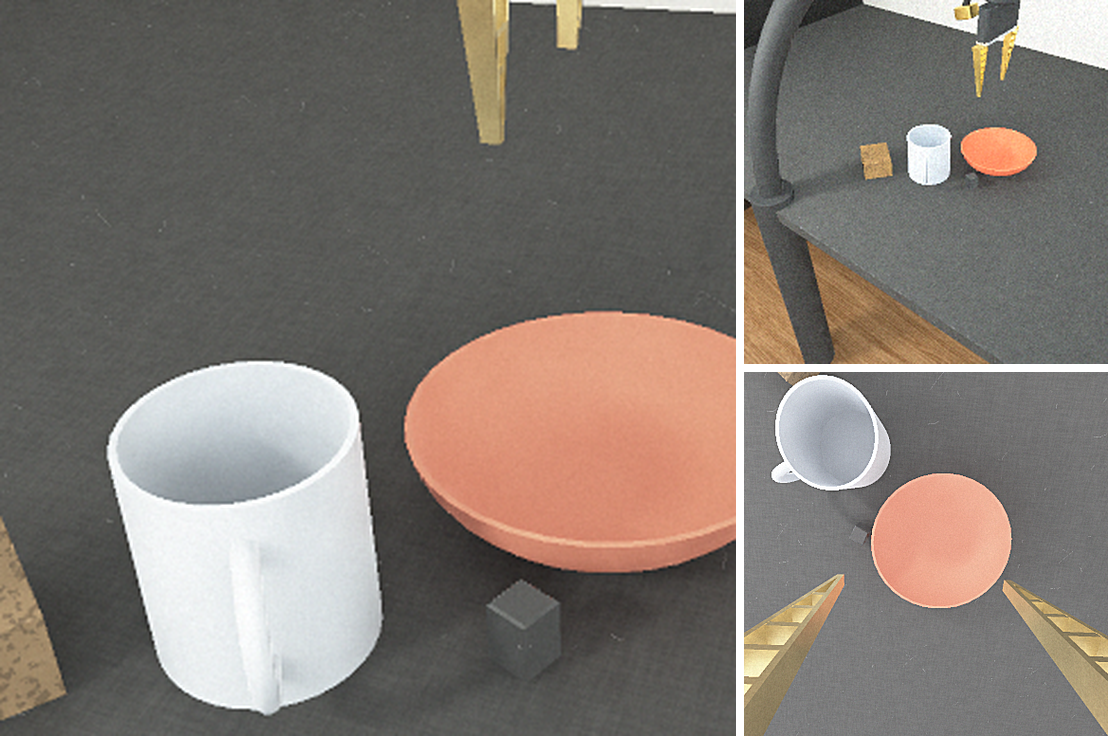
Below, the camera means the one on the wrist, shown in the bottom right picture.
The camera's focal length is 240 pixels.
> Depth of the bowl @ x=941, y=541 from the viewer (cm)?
That's 33.0 centimeters.
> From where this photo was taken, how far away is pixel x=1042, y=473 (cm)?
Approximately 31.3 centimeters.
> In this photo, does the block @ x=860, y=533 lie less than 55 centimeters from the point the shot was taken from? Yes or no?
yes
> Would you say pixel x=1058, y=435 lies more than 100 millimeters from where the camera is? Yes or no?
yes
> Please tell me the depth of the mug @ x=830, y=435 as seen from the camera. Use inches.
Roughly 11.3 inches from the viewpoint.
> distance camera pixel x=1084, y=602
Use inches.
Roughly 14.5 inches.
